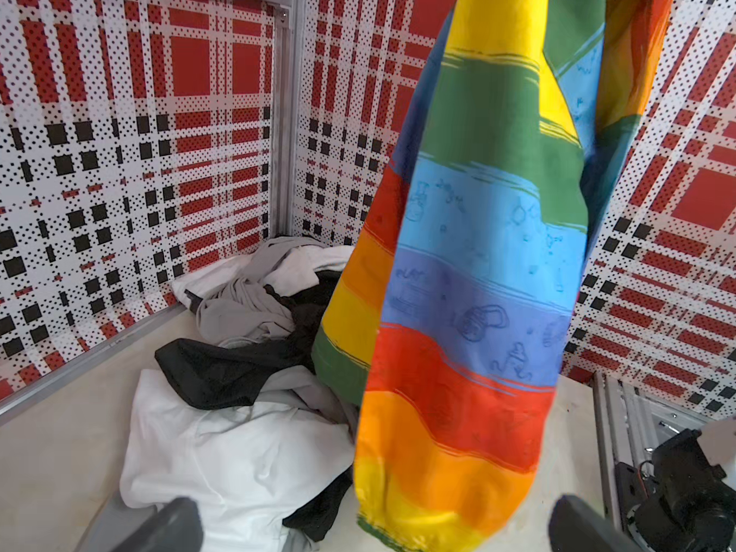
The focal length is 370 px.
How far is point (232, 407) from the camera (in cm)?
40.6
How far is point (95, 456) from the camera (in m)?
0.42
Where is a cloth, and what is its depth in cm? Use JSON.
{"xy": [249, 458], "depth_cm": 37.2}
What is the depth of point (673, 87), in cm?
50.3
